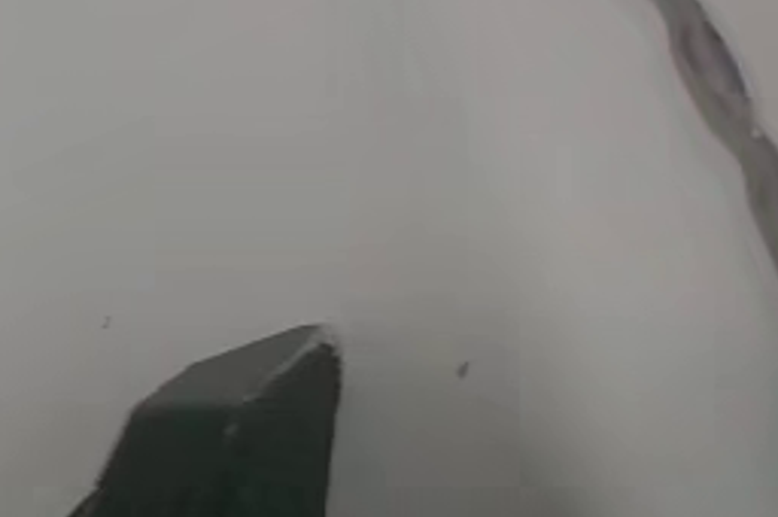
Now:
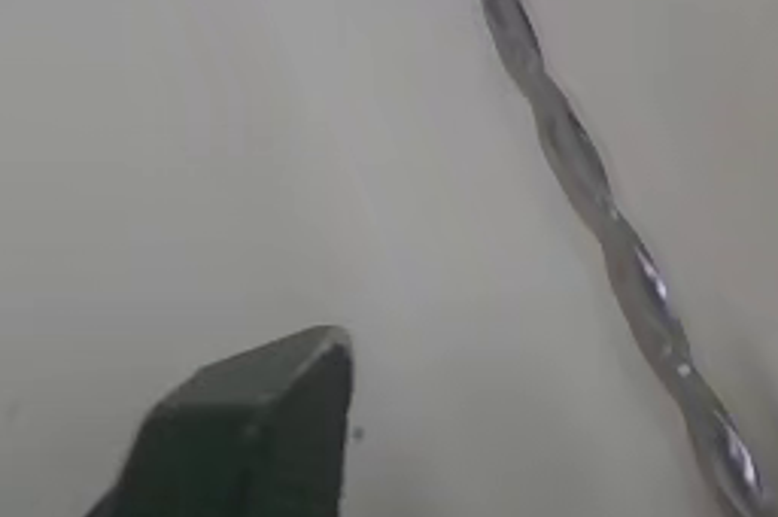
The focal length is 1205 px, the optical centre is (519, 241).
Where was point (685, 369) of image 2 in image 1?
out of view
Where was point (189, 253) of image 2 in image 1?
[284, 161]
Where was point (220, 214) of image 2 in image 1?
[319, 121]
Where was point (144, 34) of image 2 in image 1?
out of view
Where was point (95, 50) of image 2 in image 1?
out of view
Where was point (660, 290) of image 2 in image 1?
out of view
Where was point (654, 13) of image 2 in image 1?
out of view
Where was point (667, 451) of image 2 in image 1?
out of view
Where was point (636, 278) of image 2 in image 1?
out of view
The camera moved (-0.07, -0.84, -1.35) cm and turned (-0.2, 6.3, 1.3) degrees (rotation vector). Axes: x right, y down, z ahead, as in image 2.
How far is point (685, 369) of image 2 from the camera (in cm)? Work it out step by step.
In image 1: out of view, so can't triangulate
Depth by eye ≈ 12.2 cm
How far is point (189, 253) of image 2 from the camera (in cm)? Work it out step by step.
In image 1: (284, 161)
Lens distortion: small
With the camera's turn undone = (284, 161) rotated by (0.2, -6.3, -1.3) degrees = (141, 161)
Disparity in y = 161 - 253 = -92 px
Pixels from centre = 161 - 241 = -80 px
Depth = (focal length * move down - pixels from centre * move ahead) / disparity = (1205 * (-0.84) - (-80) * (-1.35)) / (-92) = (-1012.2 - 108) / (-92) = -1120.2 / (-92) = 12.2 cm
